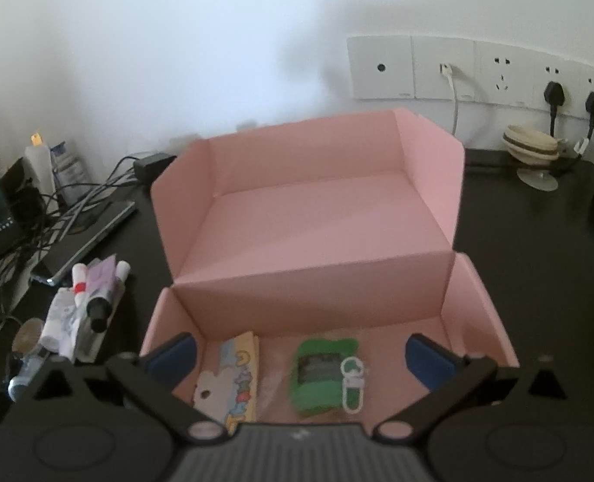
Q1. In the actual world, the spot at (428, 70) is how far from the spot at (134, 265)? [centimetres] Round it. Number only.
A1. 42

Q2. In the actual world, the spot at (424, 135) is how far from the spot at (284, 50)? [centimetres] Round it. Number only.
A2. 28

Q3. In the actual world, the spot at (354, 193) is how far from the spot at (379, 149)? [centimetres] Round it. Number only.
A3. 5

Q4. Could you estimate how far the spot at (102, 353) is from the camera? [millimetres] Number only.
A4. 215

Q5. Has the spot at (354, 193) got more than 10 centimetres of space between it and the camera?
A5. Yes.

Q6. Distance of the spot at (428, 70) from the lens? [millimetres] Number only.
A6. 354

